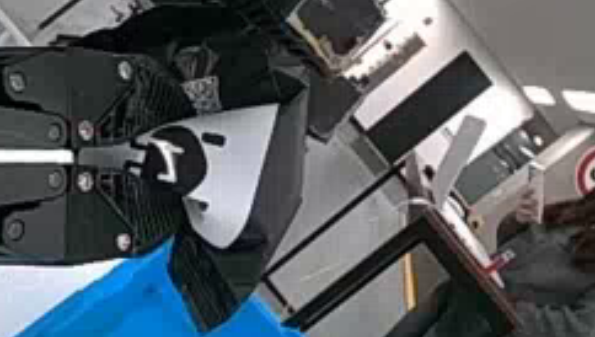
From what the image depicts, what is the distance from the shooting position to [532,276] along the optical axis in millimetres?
1396

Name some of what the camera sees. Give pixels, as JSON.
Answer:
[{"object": "packet", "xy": [239, 175]}]

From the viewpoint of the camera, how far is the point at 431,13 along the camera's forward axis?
667.3 centimetres

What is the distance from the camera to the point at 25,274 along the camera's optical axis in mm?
449

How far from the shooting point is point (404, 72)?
22.020 feet

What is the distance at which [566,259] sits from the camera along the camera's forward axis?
1.370 m

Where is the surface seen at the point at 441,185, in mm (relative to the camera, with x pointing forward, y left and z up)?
(1400, -386, -46)

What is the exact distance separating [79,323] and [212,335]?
0.672ft

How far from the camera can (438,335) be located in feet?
4.666

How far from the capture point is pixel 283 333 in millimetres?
558

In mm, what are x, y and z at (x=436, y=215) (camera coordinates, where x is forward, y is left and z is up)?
(1238, -329, -110)

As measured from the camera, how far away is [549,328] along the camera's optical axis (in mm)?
1314
